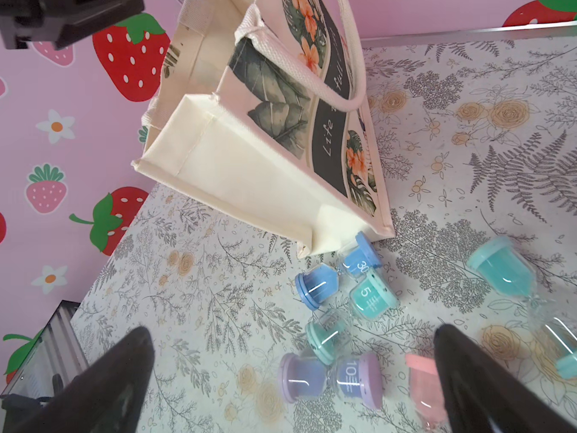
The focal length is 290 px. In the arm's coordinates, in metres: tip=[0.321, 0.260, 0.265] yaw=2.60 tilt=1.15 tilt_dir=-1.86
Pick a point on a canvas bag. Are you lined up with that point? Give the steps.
Canvas bag: at (258, 143)
Where the gripper would land if it went straight down: (412, 381)
Gap right in the image: about -0.045 m
Gap up in the image: about 0.128 m
Image right, in the arm's axes = (cos(yaw), sin(yaw)) = (cos(2.60), sin(2.60)) = (-0.857, 0.516)
Image up, in the arm's axes = (-sin(yaw), cos(yaw)) = (-0.516, -0.857)
Move = gap right * image right + gap up * image up = -0.045 * (-0.857, 0.516) + 0.128 * (-0.516, -0.857) = (-0.027, -0.133) m
Target = tip + move = (0.321, 0.260) + (-0.027, -0.133) = (0.294, 0.127) m
Length of the move = sqrt((-0.027)^2 + (-0.133)^2) = 0.136 m
Lined up (within 0.02 m)? 0.136 >= 0.02, so no
